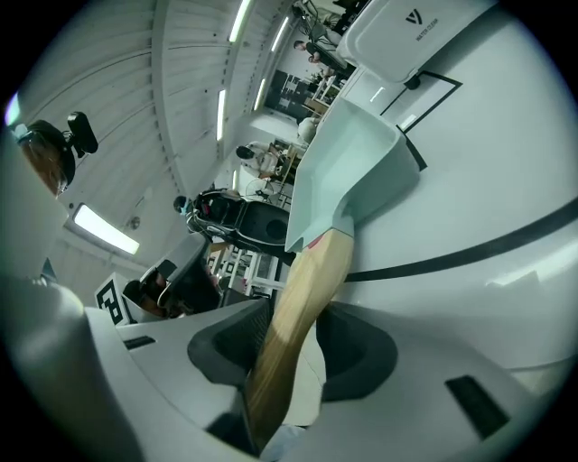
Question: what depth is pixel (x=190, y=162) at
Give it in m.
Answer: around 2.711 m

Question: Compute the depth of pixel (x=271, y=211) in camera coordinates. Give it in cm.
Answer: around 109.4 cm

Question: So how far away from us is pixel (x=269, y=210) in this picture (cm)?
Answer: around 109.0 cm

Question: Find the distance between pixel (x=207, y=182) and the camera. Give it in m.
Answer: around 3.764 m

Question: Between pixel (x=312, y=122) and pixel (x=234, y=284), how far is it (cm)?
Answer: around 374.3 cm

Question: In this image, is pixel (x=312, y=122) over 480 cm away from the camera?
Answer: no

